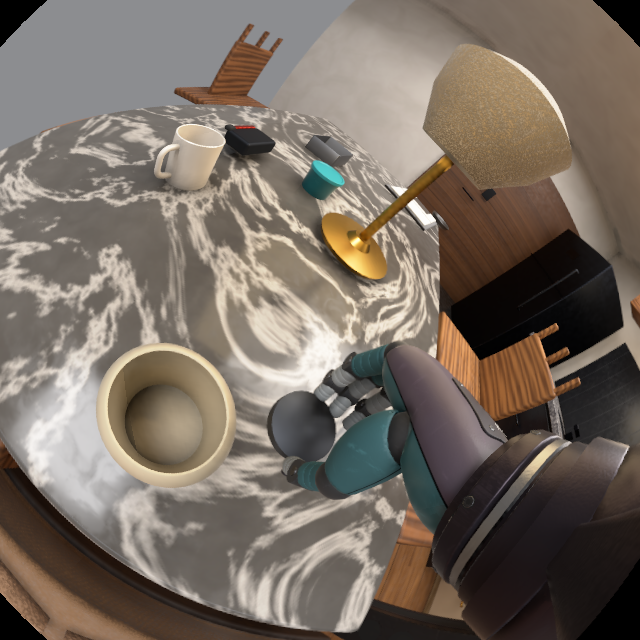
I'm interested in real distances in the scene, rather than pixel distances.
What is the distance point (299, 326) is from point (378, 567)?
0.401m

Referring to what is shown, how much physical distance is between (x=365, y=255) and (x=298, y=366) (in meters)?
0.323

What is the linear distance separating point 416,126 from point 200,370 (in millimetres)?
3165

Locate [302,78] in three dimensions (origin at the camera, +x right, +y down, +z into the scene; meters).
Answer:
(-0.219, -3.017, 2.137)

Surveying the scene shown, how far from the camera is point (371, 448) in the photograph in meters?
0.087

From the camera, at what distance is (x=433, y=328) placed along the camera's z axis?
2.148 ft

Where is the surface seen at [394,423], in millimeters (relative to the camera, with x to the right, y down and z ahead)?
(29, 40, 90)

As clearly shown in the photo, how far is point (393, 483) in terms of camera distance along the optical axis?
1.100 feet

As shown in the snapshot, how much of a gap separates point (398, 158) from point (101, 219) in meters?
3.065

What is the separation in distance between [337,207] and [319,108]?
2.862 m

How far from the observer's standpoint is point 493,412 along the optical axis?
3.532 feet

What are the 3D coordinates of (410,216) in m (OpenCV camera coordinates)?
(0.434, -0.497, 1.094)

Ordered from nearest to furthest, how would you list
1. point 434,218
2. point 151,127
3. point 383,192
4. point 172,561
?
point 172,561 < point 151,127 < point 383,192 < point 434,218

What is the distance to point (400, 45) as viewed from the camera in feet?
4.921

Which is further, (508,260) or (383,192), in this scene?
(508,260)

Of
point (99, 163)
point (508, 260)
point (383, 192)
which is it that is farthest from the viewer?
point (508, 260)

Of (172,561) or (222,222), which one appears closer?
(172,561)

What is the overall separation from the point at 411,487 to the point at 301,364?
0.938 ft

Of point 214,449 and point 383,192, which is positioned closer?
point 214,449

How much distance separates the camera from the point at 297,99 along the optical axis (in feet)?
7.718

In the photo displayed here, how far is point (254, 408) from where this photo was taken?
277mm

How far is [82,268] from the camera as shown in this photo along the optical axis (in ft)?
0.684

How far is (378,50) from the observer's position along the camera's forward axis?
64.17 inches
